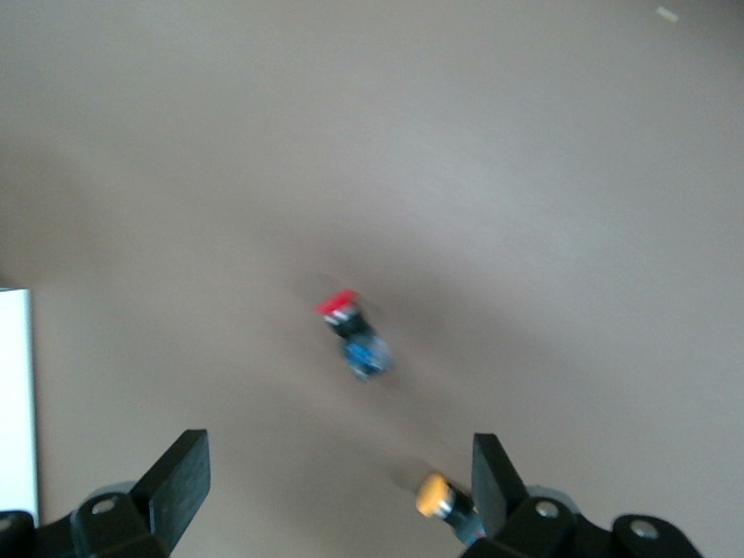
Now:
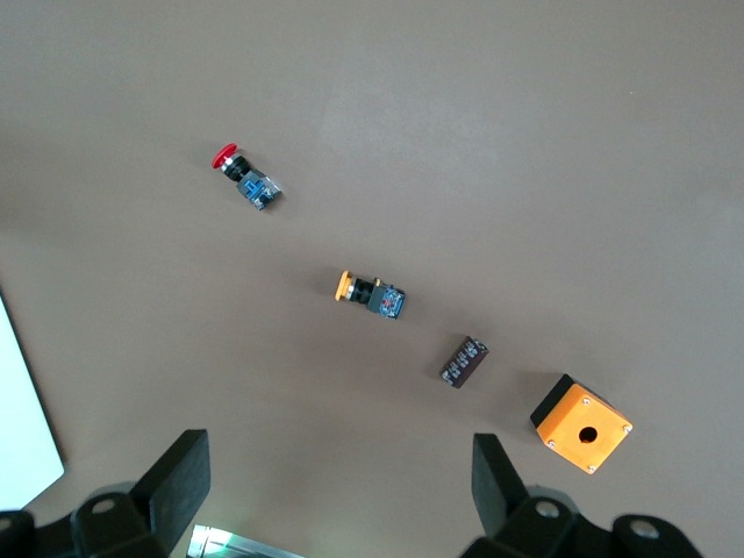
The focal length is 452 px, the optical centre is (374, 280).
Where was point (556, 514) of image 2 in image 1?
on the gripper
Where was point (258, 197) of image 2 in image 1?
[362, 366]
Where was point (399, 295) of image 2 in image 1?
hidden
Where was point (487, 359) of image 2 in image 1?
out of view
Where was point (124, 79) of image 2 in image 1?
[241, 171]
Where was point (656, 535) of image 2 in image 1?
on the gripper
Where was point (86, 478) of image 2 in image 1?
out of view
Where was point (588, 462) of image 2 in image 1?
out of view
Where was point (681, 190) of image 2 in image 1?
out of view
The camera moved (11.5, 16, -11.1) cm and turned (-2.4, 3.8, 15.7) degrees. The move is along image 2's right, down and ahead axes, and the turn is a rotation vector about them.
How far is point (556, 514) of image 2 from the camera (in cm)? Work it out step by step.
Same point in image 1: it moves with the camera, so can't triangulate
Depth by eye ≈ 10.2 cm
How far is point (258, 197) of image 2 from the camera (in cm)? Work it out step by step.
Same point in image 1: (362, 366)
Lens distortion: small
Without the rotation = (362, 366) rotated by (2.4, -3.8, -15.7) degrees = (354, 351)
Parallax in y = 351 - 197 = 154 px
Pixels from centre = 351 - 280 = 71 px
Depth = (focal length × move down - pixels from centre × move ahead) / parallax = (452 × 16 - 71 × (-11.1)) / 154 = (7232 - (-788.1)) / 154 = 8020.1 / 154 = 52.1 cm
